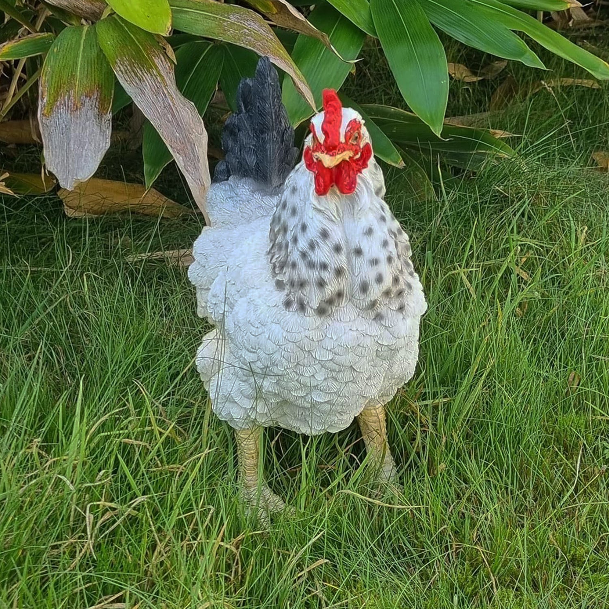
**Question:** Edge to edge, how wide is the chicken figurine, in inches? Reply in plain English.
**Answer:** Close to 6.5 inches.

**Question:** i wonder if the dried brown leaf at (x=117, y=199) is wider than 1.8 inches
**Answer:** no

**Question:** Distance of the long pointed leaf at (x=158, y=97) relative to the chicken figurine at (x=301, y=284), in inches? Reply in plain English.
**Answer:** Estimated: 8.1 inches.

